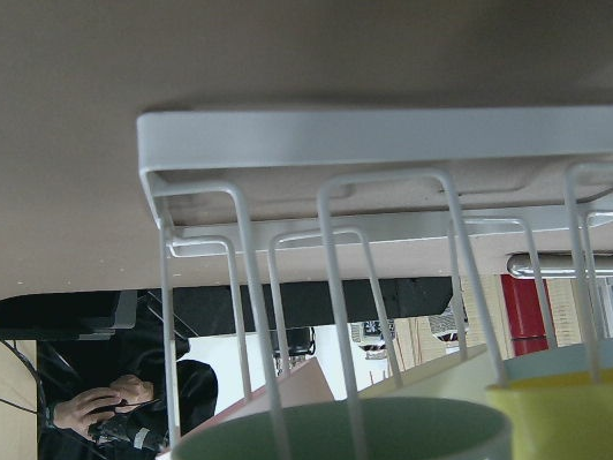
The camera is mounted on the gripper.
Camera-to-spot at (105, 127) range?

139 millimeters.

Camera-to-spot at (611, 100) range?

155 millimeters.

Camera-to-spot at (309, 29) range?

104 millimeters.

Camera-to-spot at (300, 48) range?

111 millimeters.

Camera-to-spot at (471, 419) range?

128 millimeters.

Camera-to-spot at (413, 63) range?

121 millimeters.

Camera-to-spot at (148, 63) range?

The camera is 111 millimeters from the spot at (148, 63).

